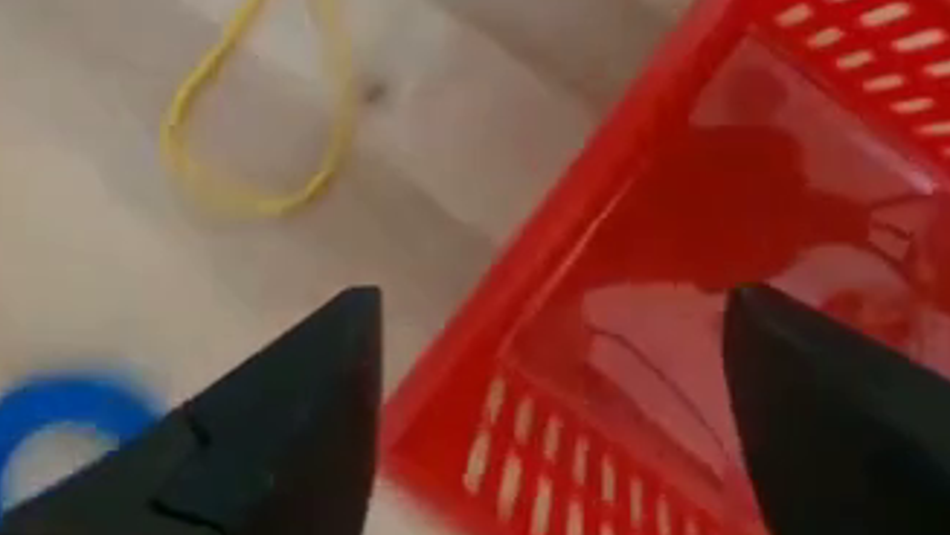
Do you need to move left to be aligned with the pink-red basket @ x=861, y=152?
No.
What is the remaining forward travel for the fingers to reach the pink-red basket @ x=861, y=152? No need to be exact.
About 8 centimeters.
